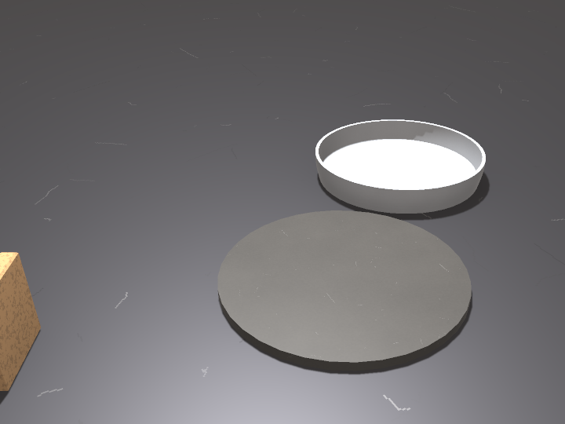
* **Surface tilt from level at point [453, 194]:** 83 degrees
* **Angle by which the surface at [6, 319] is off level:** 90 degrees
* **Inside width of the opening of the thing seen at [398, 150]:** 8.8cm
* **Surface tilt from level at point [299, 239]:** 0 degrees
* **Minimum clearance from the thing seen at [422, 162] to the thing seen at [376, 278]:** 0.8cm
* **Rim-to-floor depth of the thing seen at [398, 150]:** 1.1cm
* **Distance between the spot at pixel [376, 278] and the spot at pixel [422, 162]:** 11.6cm
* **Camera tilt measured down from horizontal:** 30 degrees
